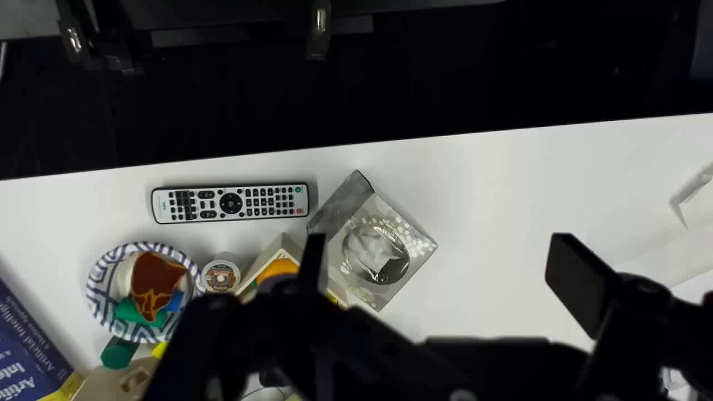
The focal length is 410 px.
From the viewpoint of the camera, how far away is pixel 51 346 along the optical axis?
0.58 meters

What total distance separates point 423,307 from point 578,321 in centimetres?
55.1

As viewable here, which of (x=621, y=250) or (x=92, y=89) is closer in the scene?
(x=621, y=250)

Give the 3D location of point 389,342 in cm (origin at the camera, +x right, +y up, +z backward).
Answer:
(0.6, -3.0, -8.7)

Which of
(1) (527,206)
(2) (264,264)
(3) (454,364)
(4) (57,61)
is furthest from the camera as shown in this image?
(4) (57,61)

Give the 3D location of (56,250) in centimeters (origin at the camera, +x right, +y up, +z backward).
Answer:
(-41.5, -6.6, -55.9)

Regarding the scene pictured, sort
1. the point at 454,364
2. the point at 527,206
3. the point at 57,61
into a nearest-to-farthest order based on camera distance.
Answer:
the point at 454,364, the point at 527,206, the point at 57,61

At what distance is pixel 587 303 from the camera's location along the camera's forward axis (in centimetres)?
13.2

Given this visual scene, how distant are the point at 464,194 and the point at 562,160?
6.45 inches

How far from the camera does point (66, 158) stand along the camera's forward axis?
123.2 centimetres

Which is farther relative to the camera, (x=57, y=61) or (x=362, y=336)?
(x=57, y=61)

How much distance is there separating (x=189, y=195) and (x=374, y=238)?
260mm

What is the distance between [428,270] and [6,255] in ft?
1.95

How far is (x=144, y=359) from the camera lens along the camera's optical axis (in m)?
0.59

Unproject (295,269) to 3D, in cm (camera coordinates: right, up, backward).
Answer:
(-9.1, -9.5, -57.3)

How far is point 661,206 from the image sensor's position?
27.00 inches

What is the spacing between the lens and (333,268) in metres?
0.50

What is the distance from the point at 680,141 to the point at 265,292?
0.77 meters

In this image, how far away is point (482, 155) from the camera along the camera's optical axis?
2.000ft

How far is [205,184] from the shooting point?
1.821ft

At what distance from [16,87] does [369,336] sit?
4.935ft

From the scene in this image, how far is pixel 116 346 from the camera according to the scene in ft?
1.86
